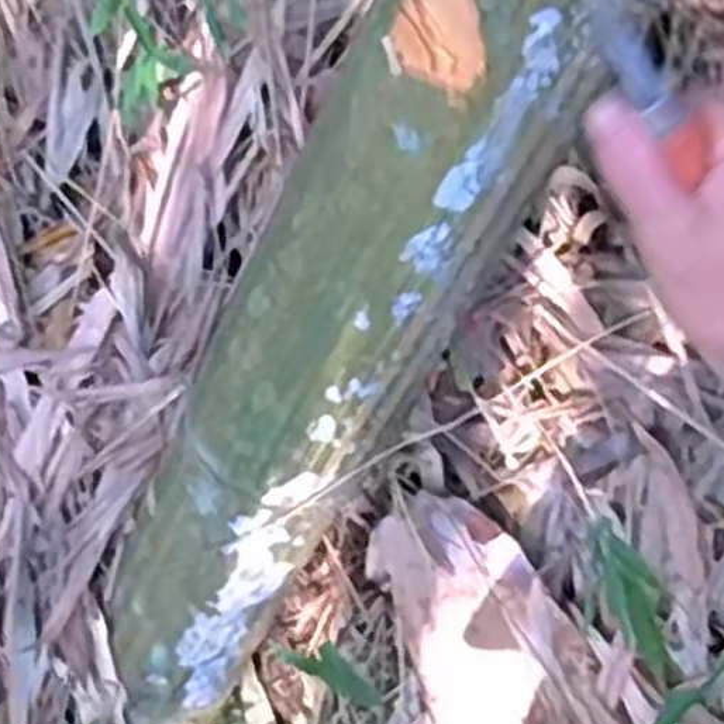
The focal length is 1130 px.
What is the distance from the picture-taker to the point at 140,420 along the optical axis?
91.9cm

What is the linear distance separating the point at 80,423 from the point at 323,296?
1.128 ft

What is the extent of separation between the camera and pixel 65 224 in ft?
3.266

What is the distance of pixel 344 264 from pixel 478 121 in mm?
112

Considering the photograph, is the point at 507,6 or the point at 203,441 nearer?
the point at 507,6

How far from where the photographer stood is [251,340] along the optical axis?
0.724 m

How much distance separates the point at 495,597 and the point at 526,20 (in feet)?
1.806

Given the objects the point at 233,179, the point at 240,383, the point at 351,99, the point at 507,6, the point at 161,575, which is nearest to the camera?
the point at 507,6

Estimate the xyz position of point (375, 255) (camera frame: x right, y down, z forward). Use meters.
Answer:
(0.007, -0.060, 0.650)

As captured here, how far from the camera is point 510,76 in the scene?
1.913 feet

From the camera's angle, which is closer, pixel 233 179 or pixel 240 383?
pixel 240 383

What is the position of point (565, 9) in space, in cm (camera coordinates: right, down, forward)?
(9.7, -16.9, 56.4)

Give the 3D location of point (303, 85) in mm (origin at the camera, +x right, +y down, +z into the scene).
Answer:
(-46, -213, 888)

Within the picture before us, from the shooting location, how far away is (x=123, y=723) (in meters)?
0.965

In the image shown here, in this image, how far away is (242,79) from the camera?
93.4 cm

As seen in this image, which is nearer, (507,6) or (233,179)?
(507,6)

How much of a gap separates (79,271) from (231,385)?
311 mm

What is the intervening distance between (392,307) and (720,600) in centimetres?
48.9

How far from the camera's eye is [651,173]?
1.443 ft

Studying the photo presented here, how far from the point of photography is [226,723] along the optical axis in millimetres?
1029

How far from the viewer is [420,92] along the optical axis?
23.74 inches

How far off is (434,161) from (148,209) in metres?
0.435

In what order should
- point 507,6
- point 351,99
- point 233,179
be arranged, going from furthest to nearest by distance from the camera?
point 233,179
point 351,99
point 507,6
